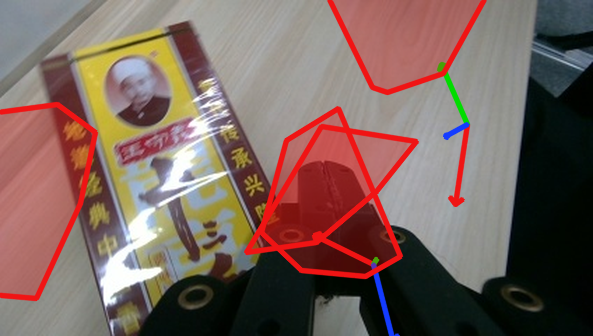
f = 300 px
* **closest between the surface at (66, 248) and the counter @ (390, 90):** the surface at (66, 248)
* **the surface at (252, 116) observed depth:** 14.1 cm
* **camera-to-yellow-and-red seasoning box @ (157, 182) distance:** 9.9 cm
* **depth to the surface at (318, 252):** 7.9 cm
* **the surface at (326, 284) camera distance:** 8.0 cm
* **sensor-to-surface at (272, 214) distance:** 8.8 cm
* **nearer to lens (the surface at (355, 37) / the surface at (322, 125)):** the surface at (322, 125)
